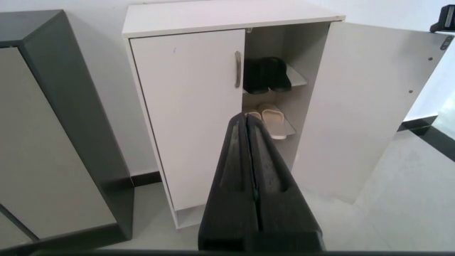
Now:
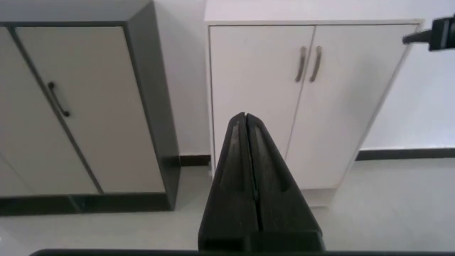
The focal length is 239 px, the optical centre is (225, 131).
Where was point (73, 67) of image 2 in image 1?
out of view
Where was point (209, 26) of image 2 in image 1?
[129, 39]
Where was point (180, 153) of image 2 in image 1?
[130, 174]
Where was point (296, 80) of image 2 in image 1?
[236, 86]
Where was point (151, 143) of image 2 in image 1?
[87, 173]
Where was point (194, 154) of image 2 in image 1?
[146, 172]
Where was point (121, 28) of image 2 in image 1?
[16, 49]
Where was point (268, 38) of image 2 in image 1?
[198, 45]
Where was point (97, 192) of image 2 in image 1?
[31, 240]
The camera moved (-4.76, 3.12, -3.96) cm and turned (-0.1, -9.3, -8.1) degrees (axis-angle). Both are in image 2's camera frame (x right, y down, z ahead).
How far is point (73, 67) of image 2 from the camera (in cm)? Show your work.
In image 1: out of view, so can't triangulate
Depth by eye ≈ 57.2 cm
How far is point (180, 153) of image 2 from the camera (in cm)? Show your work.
In image 1: (130, 174)
Lens distortion: small
With the camera's turn undone = (130, 174) rotated by (0.1, 9.3, 8.1) degrees = (168, 161)
Disparity in x = 168 − 180 = -12 px
Pixels from centre = 168 − 225 = -57 px
Depth = (focal length × move right − pixels from centre × move ahead) / disparity = (239 × (-4.76) − (-57) × (-3.96)) / (-12) = (-1137.64 − 225.72) / (-12) = -1363.36 / (-12) = 113.6 cm
